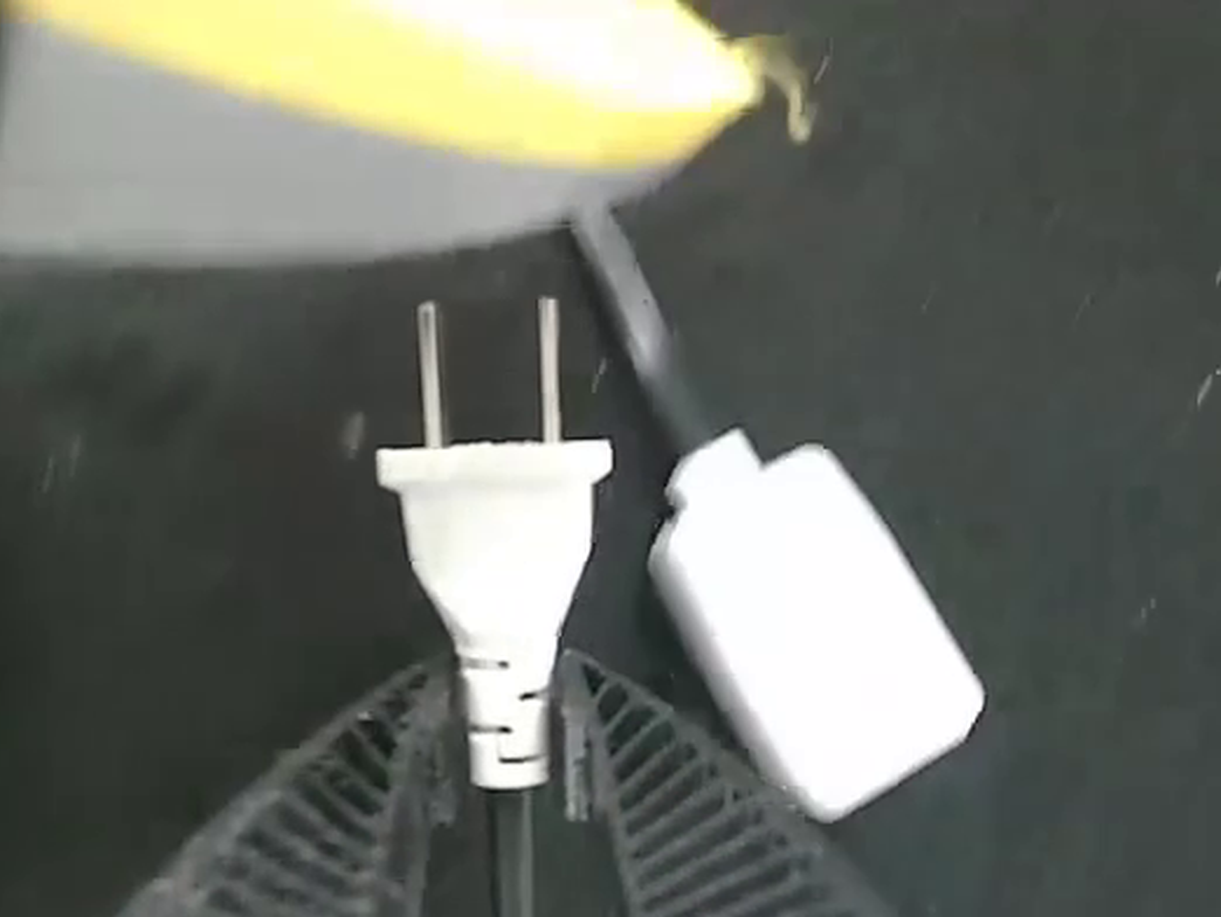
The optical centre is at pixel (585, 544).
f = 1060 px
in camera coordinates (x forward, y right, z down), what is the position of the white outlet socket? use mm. 153, 33, 12
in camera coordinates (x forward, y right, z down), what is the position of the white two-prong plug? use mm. 111, -10, -2
